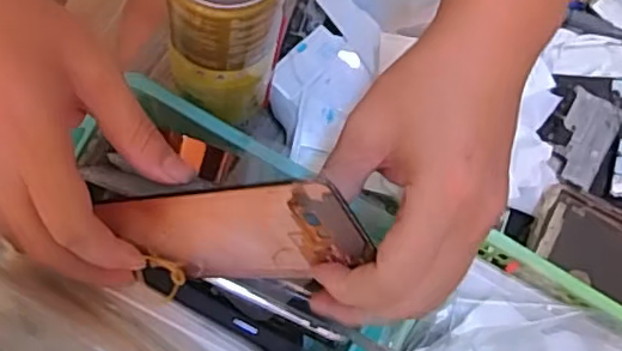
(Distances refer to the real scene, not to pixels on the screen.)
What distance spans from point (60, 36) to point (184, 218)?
0.11m

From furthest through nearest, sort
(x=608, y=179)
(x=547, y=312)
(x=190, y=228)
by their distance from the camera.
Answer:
(x=608, y=179) > (x=547, y=312) > (x=190, y=228)

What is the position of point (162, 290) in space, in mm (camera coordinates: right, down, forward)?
(-88, 68, 394)

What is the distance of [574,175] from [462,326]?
16.6 cm

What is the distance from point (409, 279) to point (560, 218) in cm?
24.2

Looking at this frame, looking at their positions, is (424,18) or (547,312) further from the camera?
(424,18)

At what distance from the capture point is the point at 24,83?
289mm

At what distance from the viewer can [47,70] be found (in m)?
0.30

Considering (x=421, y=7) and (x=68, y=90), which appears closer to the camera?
(x=68, y=90)

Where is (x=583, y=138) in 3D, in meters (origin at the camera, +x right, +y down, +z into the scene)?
(0.197, -0.026, 0.529)

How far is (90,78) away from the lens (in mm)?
314

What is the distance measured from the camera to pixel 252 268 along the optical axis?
0.37m

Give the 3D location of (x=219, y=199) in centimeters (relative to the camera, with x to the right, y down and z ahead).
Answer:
(-4.4, 1.2, 32.7)

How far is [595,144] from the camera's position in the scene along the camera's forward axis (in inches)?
20.89

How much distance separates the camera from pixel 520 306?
0.43 metres

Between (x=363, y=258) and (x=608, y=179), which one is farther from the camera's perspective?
(x=608, y=179)

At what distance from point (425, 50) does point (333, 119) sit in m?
0.16

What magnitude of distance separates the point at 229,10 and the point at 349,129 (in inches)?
3.19

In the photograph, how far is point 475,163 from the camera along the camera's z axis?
30.9 cm

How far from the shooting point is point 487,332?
42.3 cm

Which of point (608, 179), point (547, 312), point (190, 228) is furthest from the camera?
point (608, 179)

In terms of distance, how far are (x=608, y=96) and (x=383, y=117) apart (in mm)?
285

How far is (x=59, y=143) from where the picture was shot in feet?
0.98
